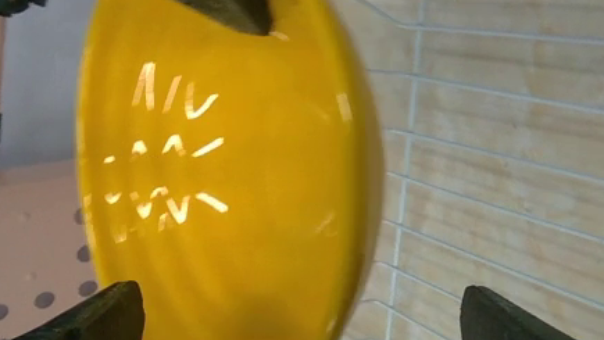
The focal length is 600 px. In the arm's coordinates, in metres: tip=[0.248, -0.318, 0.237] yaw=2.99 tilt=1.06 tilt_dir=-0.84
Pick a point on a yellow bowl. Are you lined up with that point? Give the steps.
Yellow bowl: pixel (228, 135)
Going straight down, the gripper lands at: (310, 298)
Error right in the image: about -0.049 m
Error up in the image: about 0.036 m
Image right, in the arm's axes = (cos(yaw), sin(yaw)) = (cos(2.99), sin(2.99)) = (-0.989, 0.151)
Image up, in the arm's axes = (-sin(yaw), cos(yaw)) = (-0.151, -0.989)
Move = error right * image right + error up * image up = -0.049 * (-0.989, 0.151) + 0.036 * (-0.151, -0.989) = (0.043, -0.043) m
New position = tip + move = (0.248, -0.318) + (0.043, -0.043) = (0.291, -0.361) m
Distance to move = sqrt(0.043^2 + (-0.043)^2) = 0.061 m
Lined up (within 0.02 m)? 0.061 >= 0.02, so no
